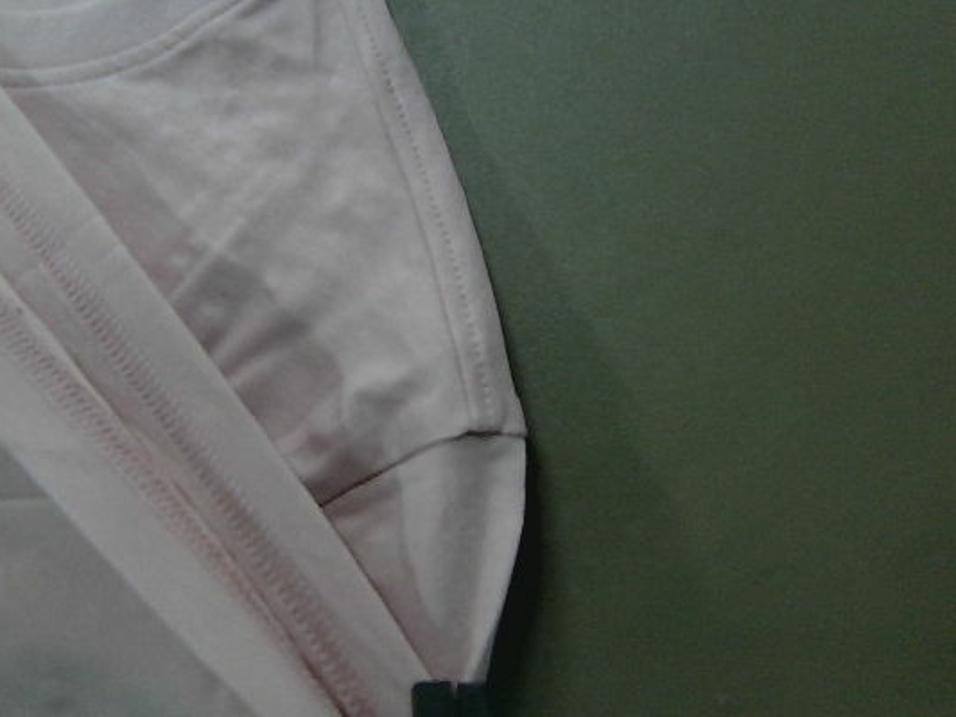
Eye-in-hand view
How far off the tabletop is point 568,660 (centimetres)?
0.0 cm
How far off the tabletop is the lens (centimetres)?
18.9 cm
